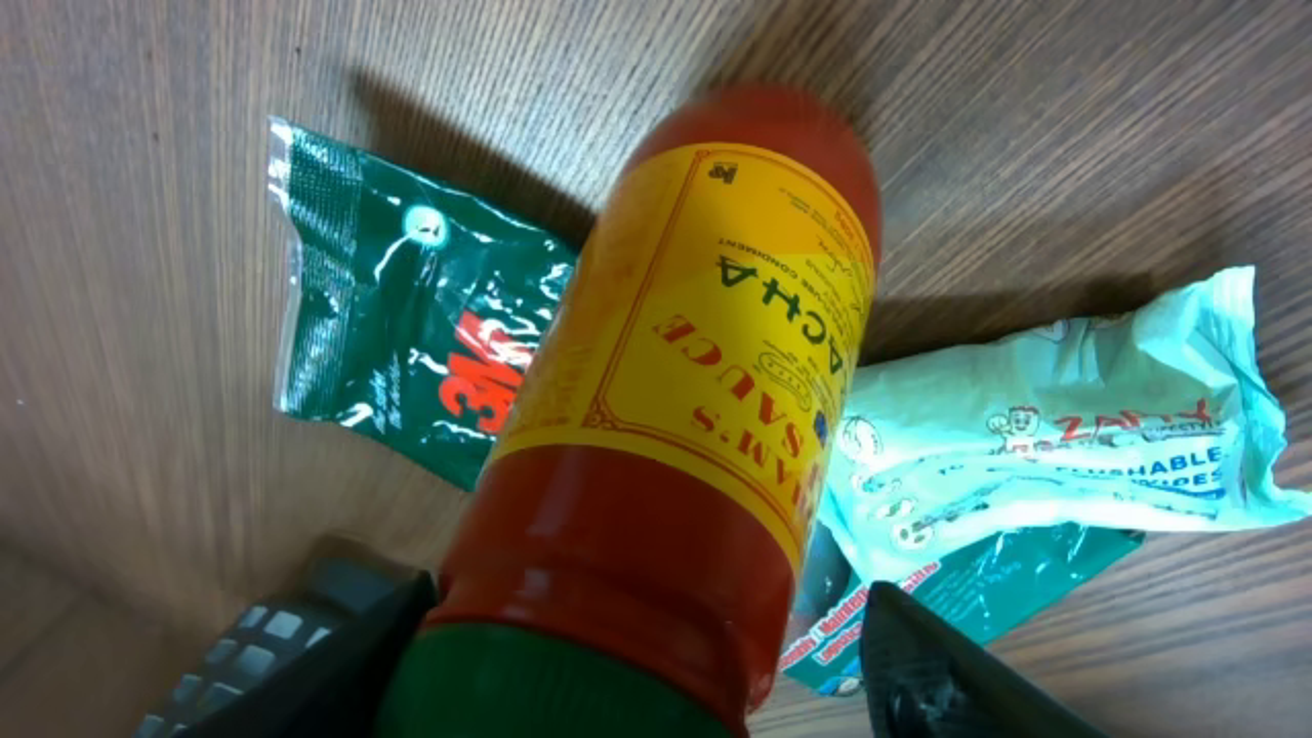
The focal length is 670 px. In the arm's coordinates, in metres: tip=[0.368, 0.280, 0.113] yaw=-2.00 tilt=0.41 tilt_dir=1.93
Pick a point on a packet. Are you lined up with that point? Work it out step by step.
Packet: pixel (1099, 421)
Going straight down, the gripper lands at: (783, 214)
Gap right in the image ≈ 0.081 m
Gap up in the image ≈ -0.019 m
Image right, in the arm's axes = (cos(yaw), sin(yaw)) = (cos(-2.00), sin(-2.00)) = (-0.416, -0.909)
Image up, in the arm's axes = (-sin(yaw), cos(yaw)) = (0.909, -0.416)
Move = gap right · image right + gap up · image up = 0.081 · (-0.416, -0.909) + (-0.019) · (0.909, -0.416) = (-0.051, -0.066) m
Target = tip + move = (0.368, 0.280) + (-0.051, -0.066) = (0.317, 0.214) m
Distance to move = √((-0.051)² + (-0.066)²) = 0.083 m
Lined up (within 0.02 m)? 0.083 ≥ 0.02, so no
